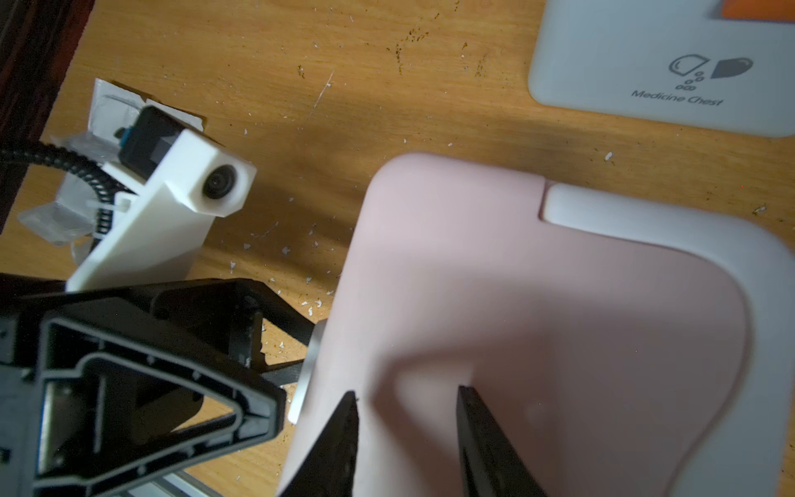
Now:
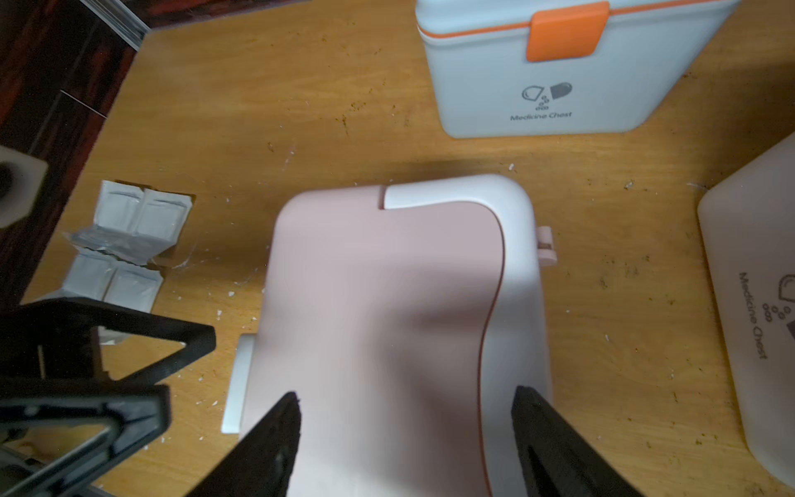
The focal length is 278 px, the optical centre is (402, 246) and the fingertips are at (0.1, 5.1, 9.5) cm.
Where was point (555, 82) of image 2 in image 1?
[732, 55]
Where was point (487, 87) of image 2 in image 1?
[627, 44]
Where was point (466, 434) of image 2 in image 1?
out of view
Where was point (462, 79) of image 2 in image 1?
[596, 25]
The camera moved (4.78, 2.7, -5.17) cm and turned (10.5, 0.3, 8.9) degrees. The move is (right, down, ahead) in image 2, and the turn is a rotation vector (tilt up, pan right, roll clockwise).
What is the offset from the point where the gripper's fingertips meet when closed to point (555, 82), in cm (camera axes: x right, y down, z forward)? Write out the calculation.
Same point in image 1: (732, 55)
Lens distortion: small
With the camera's turn undone = (732, 55) rotated by (-10.5, -0.3, -8.9) degrees = (666, 82)
Shift in x = 666 − 555 = 111 px
Pixels from centre = 666 − 402 = 264 px
Depth = (focal length × move right − pixels from centre × move ahead) / shift = (278 × 4.78 − 264 × (-5.17)) / 111 = (1328.84 − (-1364.88)) / 111 = 2693.72 / 111 = 24.3 cm
Right of the camera ≈ 13.5 cm
Down from the camera ≈ -13.4 cm
Offset = (right, down, depth) − fingertips = (13.5, -13.4, 24.3) − (0.1, 5.1, 9.5) = (13.4, -18.5, 14.8) cm
Between the fingers? no
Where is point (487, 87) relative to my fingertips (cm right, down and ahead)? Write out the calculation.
Same point in image 1: (627, 44)
Lens distortion: small
With the camera's turn undone = (627, 44) rotated by (-10.5, -0.3, -8.9) degrees = (573, 87)
Shift in x = 573 − 487 = 86 px
Pixels from centre = 573 − 402 = 171 px
Depth = (focal length × move right − pixels from centre × move ahead) / shift = (278 × 4.78 − 171 × (-5.17)) / 86 = (1328.84 − (-884.07)) / 86 = 2212.91 / 86 = 25.7 cm
Right of the camera ≈ 7.9 cm
Down from the camera ≈ -13.7 cm
Offset = (right, down, depth) − fingertips = (7.9, -13.7, 25.7) − (0.1, 5.1, 9.5) = (7.8, -18.8, 16.2) cm
Between the fingers? no
